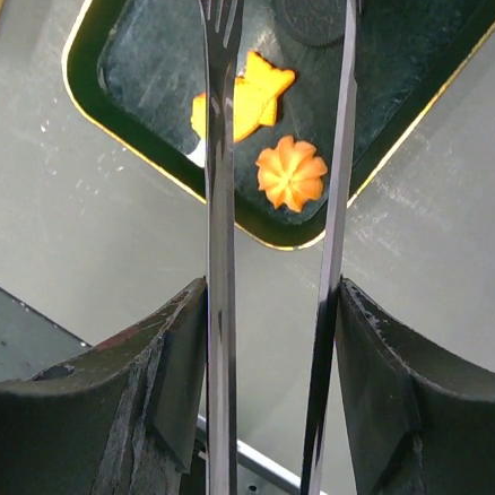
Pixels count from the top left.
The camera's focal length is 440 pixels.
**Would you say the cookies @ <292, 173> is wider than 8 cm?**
No.

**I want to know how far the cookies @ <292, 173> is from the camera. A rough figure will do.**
26 cm.

